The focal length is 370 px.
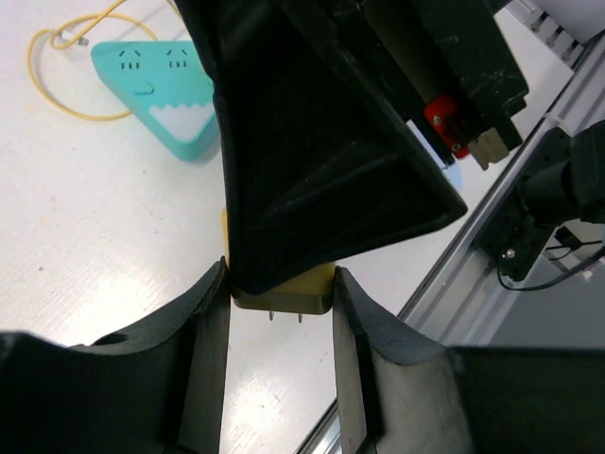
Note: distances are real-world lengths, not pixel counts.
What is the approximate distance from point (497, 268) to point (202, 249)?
315 mm

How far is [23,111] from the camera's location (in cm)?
34.3

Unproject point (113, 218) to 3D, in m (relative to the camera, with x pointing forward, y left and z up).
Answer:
(0.343, 0.175, 0.011)

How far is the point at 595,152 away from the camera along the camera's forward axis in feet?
1.043

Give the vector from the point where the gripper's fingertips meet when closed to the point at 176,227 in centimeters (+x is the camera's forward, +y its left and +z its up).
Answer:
(20.3, 11.3, 2.0)

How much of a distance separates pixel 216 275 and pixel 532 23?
1.963ft

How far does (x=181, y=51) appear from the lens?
0.349 m

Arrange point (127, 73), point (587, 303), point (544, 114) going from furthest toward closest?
point (544, 114)
point (587, 303)
point (127, 73)

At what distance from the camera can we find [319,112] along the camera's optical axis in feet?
0.285

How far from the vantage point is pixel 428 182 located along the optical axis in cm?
8.9

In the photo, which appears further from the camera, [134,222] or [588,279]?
[588,279]

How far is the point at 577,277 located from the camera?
43.1cm

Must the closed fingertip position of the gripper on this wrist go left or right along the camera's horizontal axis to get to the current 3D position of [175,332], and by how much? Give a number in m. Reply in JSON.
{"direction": "left", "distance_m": 0.021}

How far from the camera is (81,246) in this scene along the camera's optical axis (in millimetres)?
333

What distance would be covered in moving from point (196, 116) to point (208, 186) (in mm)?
69

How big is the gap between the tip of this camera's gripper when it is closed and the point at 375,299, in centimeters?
24.9

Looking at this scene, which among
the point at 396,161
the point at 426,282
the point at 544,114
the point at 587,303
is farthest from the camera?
the point at 544,114

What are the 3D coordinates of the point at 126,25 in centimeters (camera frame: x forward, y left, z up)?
(37.7, 18.0, 21.1)

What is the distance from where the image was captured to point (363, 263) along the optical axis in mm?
383

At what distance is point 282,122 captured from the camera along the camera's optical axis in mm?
91

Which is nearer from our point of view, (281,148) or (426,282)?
(281,148)

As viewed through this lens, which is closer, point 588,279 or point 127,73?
point 127,73

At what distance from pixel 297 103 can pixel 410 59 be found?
27 mm

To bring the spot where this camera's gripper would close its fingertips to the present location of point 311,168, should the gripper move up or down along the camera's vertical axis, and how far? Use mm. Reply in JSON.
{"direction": "up", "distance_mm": 34}

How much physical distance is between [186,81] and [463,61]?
1.038ft

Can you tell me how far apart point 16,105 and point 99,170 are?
0.097 metres

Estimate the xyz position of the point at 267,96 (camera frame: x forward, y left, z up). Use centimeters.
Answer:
(8.8, 0.8, 3.2)
